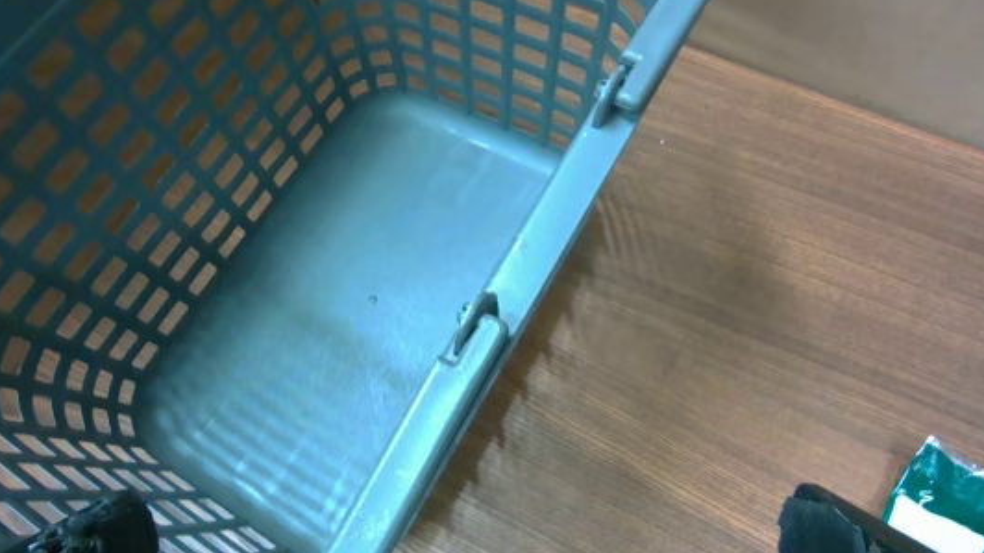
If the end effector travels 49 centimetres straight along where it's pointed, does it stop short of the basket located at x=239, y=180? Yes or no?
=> no
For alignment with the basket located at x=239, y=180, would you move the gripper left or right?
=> left
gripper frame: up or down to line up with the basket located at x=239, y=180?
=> down
